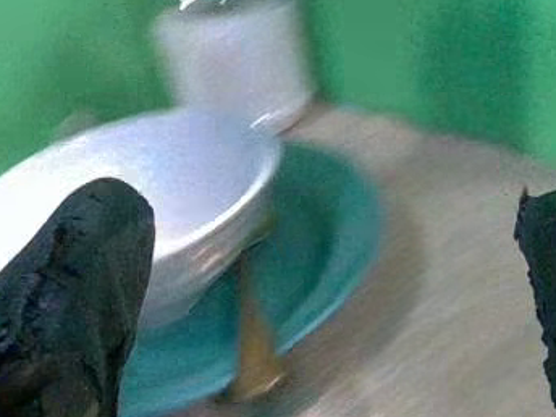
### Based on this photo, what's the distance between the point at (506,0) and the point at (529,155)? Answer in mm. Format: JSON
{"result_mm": 93}

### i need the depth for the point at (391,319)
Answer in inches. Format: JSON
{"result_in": 11.6}

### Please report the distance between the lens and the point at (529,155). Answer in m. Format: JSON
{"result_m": 0.383}

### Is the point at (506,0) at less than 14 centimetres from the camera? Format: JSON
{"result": false}

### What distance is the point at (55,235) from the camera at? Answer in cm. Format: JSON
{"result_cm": 8.2}

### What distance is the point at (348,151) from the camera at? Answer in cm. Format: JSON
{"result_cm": 44.1}

